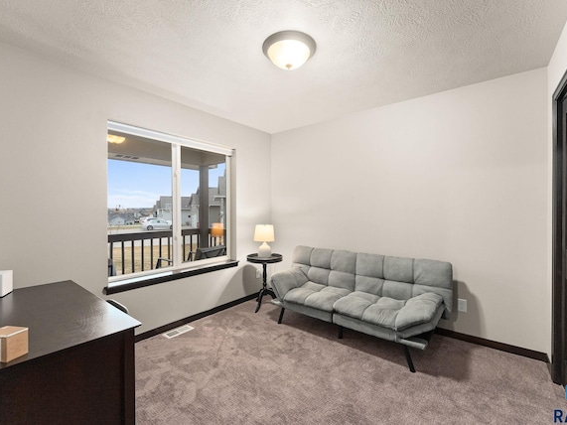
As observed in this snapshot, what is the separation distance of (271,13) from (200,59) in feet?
2.63

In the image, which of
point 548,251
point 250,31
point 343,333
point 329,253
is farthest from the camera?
point 329,253

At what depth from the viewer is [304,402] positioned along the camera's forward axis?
1.95 metres

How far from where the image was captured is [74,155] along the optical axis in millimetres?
2446

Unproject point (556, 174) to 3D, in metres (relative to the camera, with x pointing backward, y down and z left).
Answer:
(-2.16, -0.29, -2.03)

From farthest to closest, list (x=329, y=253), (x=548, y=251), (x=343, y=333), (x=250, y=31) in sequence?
(x=329, y=253), (x=343, y=333), (x=548, y=251), (x=250, y=31)

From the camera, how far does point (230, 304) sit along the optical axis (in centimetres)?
383

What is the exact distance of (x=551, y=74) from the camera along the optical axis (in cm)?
231

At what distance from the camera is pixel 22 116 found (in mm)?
2172

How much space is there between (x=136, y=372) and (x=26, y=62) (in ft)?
8.43

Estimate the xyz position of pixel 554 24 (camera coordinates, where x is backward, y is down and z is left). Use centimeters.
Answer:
(-188, -122, -175)

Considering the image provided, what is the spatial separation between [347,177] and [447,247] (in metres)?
1.39

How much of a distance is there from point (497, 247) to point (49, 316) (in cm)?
344

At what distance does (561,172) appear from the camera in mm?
2138

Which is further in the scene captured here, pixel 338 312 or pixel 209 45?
pixel 338 312

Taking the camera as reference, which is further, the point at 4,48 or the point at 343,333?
the point at 343,333

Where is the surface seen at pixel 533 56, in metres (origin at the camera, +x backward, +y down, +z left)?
(-2.27, -1.22, -1.96)

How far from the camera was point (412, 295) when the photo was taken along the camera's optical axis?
2880 mm

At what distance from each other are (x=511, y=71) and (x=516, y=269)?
174 cm

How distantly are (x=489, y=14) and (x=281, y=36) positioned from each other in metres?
1.30

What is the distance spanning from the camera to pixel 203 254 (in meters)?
3.76

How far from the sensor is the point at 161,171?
330 cm

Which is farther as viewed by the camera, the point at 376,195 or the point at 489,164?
the point at 376,195
